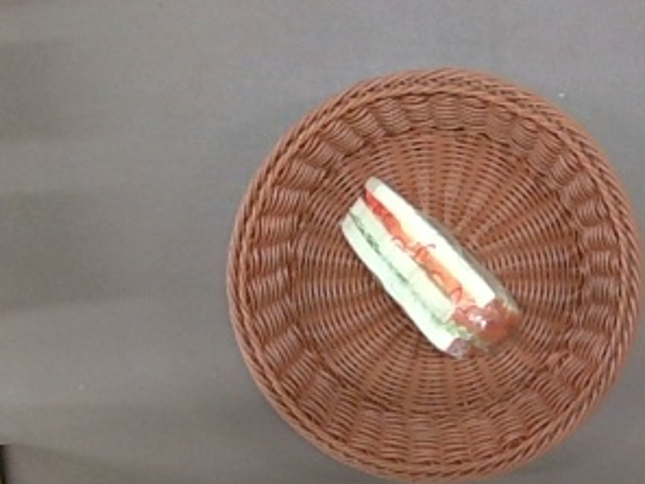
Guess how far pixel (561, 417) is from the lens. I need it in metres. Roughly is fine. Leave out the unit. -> 0.57
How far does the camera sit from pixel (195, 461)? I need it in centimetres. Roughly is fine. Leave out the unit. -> 66
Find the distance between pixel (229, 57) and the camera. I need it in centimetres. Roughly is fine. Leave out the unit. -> 63
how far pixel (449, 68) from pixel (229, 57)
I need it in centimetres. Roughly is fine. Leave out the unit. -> 16
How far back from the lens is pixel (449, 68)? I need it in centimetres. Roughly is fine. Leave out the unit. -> 60
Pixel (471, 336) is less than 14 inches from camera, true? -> No
